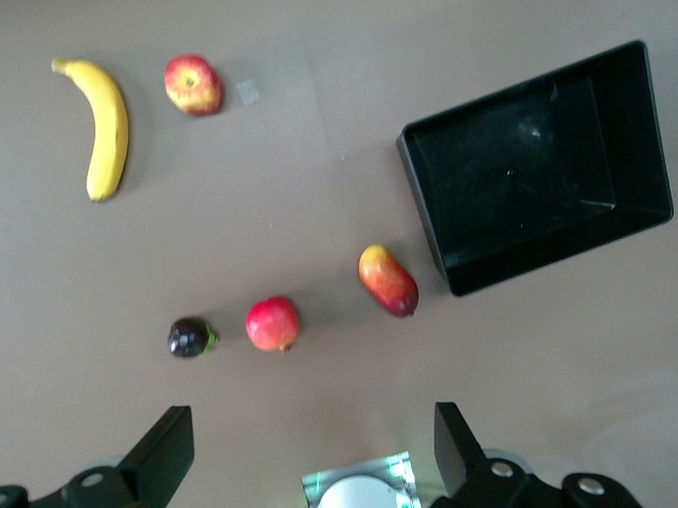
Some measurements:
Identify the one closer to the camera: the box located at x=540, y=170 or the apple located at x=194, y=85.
The apple.
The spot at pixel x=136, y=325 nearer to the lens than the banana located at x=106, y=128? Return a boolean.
False
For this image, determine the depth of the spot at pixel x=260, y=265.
63.3 centimeters.
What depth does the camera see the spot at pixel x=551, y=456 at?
74.1 centimeters.
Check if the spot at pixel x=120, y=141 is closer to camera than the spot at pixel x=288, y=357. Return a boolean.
True
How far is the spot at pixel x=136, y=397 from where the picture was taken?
67.1 centimeters.
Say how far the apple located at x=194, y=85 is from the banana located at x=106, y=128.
14.3 centimeters.
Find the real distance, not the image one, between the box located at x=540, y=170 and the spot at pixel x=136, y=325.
67.2 centimeters.
